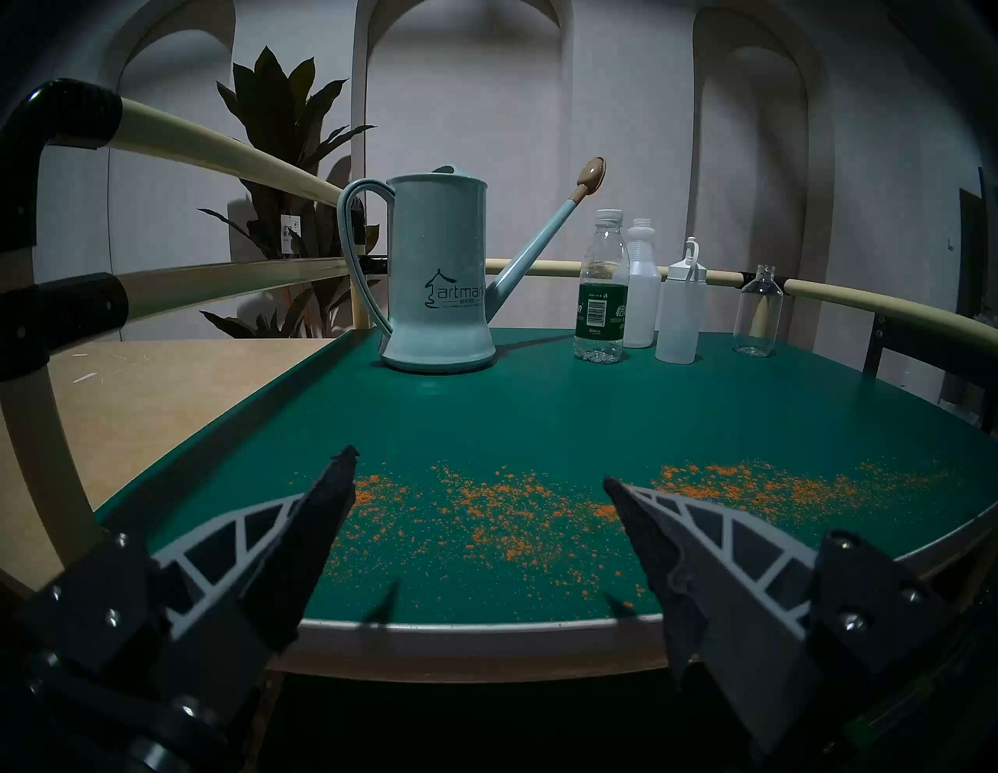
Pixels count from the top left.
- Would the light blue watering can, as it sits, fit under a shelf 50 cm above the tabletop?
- yes
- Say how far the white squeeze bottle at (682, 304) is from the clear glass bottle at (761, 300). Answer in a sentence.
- The real-world distance between the white squeeze bottle at (682, 304) and the clear glass bottle at (761, 300) is approximately 16.9 cm.
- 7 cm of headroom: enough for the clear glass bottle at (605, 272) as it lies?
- no
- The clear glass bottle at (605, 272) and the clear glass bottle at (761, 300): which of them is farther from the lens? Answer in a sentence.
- Comparing the clear glass bottle at (761, 300) and the clear glass bottle at (605, 272), the more distant object is the clear glass bottle at (761, 300).
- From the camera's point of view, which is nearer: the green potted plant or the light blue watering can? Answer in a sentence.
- Between the green potted plant and the light blue watering can, the one more in the foreground is the light blue watering can.
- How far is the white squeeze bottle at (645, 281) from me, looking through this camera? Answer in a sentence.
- Judging by eye, the white squeeze bottle at (645, 281) is 53.1 cm from the camera.
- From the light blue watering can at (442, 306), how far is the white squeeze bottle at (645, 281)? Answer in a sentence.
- distance from the light blue watering can at (442, 306) to the white squeeze bottle at (645, 281) is roughly 31.0 cm
